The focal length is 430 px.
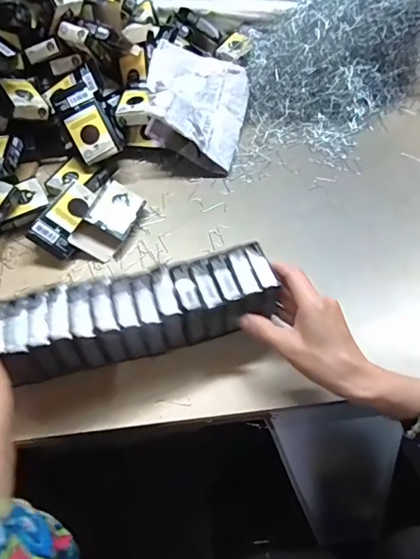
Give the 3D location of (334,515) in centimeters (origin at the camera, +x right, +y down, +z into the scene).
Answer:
(13.4, 25.3, 46.1)

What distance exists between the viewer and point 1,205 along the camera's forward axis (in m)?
0.52

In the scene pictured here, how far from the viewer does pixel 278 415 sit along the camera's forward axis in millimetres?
432

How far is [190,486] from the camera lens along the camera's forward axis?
2.118 feet

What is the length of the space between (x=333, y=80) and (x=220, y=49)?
0.23m

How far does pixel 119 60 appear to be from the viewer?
0.67 metres

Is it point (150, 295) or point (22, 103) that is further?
point (22, 103)

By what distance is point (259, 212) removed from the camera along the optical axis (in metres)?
0.58

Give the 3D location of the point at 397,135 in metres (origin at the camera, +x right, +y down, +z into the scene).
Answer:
(0.278, -0.212, 0.636)

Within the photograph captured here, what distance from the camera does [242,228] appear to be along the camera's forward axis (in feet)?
1.82

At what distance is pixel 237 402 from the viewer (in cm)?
43.5

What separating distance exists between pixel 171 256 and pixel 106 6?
42.1 centimetres

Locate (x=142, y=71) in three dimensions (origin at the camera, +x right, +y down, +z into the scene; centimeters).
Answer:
(-10.2, -31.4, 65.0)

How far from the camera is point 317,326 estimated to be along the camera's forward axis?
0.37m

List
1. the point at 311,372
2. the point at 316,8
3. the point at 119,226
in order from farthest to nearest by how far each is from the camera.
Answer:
the point at 316,8
the point at 119,226
the point at 311,372

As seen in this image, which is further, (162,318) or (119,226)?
(119,226)

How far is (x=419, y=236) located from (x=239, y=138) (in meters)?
0.29

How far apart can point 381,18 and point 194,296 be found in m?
0.52

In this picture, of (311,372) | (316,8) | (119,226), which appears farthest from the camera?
(316,8)

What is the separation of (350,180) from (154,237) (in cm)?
28.1

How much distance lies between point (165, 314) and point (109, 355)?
67mm

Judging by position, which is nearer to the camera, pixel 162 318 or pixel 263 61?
pixel 162 318

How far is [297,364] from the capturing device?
0.38 m
